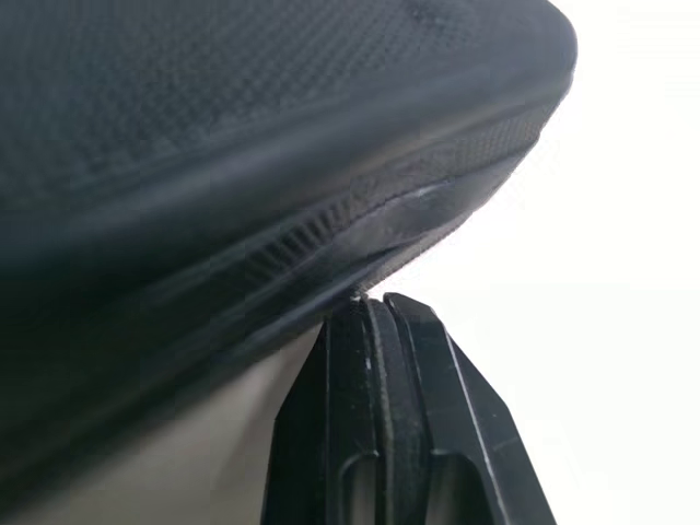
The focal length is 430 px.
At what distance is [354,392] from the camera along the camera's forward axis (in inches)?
2.39

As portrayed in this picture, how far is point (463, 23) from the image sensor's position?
6.5cm

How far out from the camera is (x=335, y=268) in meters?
0.071

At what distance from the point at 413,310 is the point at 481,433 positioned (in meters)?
0.022

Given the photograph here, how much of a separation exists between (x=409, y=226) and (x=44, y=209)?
5.1 cm

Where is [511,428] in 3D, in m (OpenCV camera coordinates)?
(0.023, 0.023, 0.060)

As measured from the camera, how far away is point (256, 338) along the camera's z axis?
0.235 feet

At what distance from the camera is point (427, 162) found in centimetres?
6.2

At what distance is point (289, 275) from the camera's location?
2.54 inches

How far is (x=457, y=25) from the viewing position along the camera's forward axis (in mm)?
64

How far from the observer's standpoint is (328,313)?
2.92 inches

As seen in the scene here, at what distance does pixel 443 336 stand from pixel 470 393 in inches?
0.40

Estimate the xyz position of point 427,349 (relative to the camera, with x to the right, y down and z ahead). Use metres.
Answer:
(0.012, 0.013, 0.067)

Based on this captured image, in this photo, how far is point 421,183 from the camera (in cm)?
6.5

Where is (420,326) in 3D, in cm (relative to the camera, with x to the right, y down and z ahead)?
(1.2, 1.0, 7.0)
